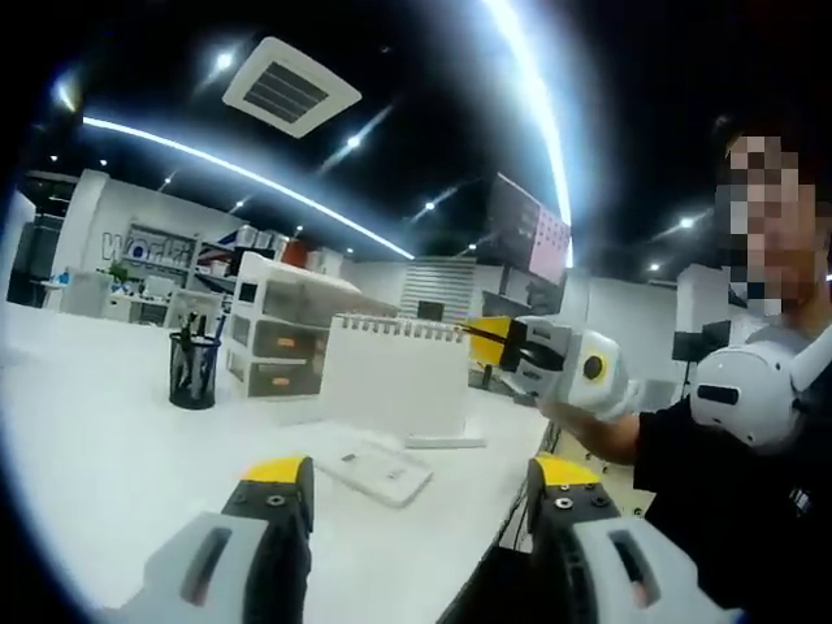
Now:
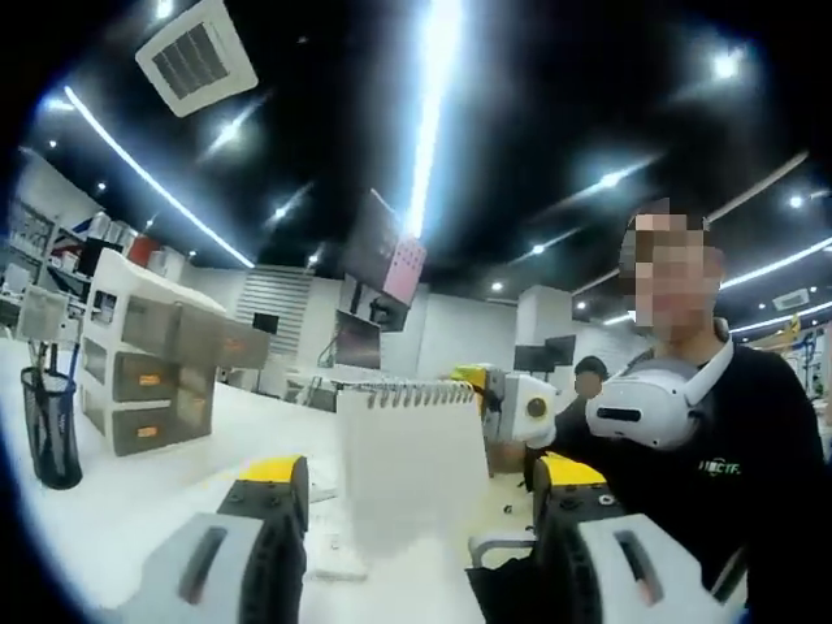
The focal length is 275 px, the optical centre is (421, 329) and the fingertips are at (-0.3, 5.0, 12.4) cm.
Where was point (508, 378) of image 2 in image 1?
[575, 336]
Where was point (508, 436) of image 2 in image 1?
[566, 398]
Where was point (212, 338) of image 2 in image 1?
[341, 309]
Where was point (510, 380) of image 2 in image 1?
[576, 337]
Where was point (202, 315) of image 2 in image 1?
[331, 292]
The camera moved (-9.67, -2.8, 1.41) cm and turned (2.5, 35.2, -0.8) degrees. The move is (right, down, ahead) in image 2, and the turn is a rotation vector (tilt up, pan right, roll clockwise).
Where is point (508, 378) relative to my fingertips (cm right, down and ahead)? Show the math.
In image 1: (575, 336)
Lens distortion: too large to triangulate
Depth by eye ≈ 29.9 cm
Right of the camera ≈ 9.9 cm
Down from the camera ≈ 5.7 cm
Offset = (right, down, depth) - fingertips = (9.9, 5.7, 29.9) - (-0.3, 5.0, 12.4) = (10.2, 0.7, 17.5) cm
Between the fingers? no
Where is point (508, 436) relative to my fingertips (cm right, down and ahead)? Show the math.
In image 1: (566, 398)
Lens distortion: too large to triangulate
Depth by eye ≈ 27.6 cm
Right of the camera ≈ 9.6 cm
Down from the camera ≈ 11.7 cm
Offset = (right, down, depth) - fingertips = (9.6, 11.7, 27.6) - (-0.3, 5.0, 12.4) = (9.9, 6.7, 15.2) cm
Between the fingers? no
